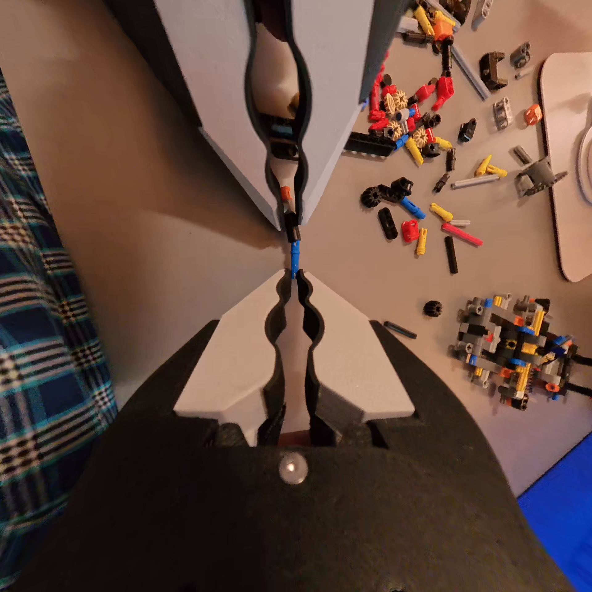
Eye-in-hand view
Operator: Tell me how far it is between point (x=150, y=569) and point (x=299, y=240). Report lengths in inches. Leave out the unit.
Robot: 5.2
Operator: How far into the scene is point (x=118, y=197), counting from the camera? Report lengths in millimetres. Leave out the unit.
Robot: 122
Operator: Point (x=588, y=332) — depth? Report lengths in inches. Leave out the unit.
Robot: 11.7
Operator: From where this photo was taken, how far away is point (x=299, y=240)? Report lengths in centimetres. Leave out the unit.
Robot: 14.6
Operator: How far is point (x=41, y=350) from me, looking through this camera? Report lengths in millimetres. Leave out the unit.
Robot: 66
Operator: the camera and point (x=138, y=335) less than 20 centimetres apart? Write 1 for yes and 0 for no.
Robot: 1
